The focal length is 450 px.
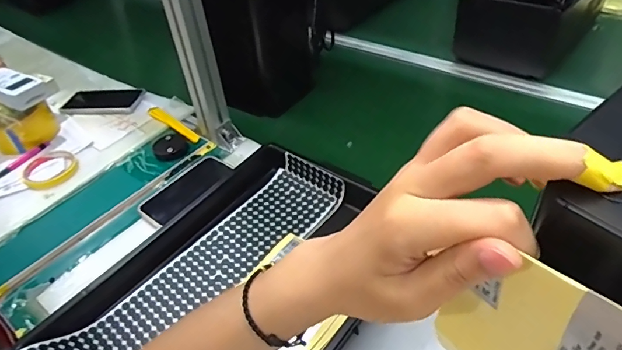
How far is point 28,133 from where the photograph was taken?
0.826 meters

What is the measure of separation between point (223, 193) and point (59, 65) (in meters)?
0.742

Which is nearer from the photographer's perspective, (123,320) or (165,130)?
(123,320)

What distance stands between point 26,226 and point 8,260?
63 millimetres

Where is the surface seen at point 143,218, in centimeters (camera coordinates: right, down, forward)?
(-25.3, 6.6, 67.5)

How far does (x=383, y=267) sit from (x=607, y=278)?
0.084m

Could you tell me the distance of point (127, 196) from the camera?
721 mm

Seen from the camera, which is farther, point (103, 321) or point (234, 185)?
point (234, 185)

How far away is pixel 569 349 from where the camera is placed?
0.174 metres

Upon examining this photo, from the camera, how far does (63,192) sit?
731 mm

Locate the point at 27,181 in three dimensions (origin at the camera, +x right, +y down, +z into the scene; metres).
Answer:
(-0.475, 0.011, 0.748)

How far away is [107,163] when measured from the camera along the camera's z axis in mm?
787

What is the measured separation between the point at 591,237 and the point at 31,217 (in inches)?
29.84

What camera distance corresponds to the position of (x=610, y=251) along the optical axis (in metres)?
0.165

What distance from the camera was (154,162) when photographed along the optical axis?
0.782 meters

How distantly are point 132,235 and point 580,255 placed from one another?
24.52 inches

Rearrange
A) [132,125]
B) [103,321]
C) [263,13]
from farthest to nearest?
[132,125]
[263,13]
[103,321]

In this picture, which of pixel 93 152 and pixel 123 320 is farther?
pixel 93 152

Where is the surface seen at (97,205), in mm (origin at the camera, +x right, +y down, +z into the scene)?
(-337, 48, 707)

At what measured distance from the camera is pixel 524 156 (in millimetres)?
160

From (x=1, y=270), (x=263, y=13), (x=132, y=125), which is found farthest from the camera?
(x=132, y=125)

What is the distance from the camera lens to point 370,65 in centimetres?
77.0

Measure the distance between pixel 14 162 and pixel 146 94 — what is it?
26.8 centimetres
